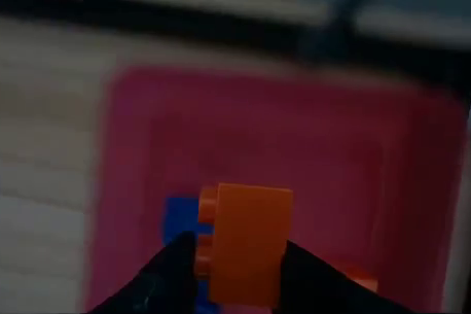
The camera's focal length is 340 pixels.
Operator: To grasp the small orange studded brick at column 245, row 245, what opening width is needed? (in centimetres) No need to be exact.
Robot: 2 cm
